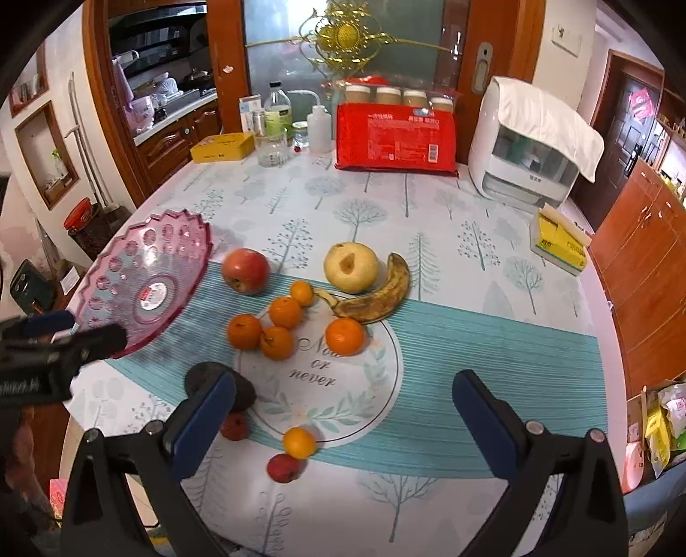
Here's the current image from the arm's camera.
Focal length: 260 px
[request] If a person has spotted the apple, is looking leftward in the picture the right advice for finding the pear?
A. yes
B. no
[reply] B
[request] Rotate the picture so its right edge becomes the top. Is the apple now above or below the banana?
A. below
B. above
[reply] A
